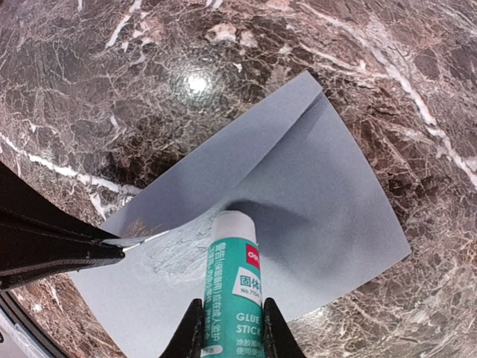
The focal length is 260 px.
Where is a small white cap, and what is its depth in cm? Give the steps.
Pixel: (231, 224)
Edges: (212, 225), (254, 227)
Apparent size = √((254 - 212)² + (227 - 225)²) = 42 px
True size ≈ 1.9 cm
Distance from the camera = focal length · true size / apparent size = 260 · 1.9 / 42 = 11.8 cm
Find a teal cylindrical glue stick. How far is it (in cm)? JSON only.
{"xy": [232, 306], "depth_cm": 8.0}
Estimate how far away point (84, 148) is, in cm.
15.1
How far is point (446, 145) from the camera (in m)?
0.10
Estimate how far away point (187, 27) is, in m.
0.12
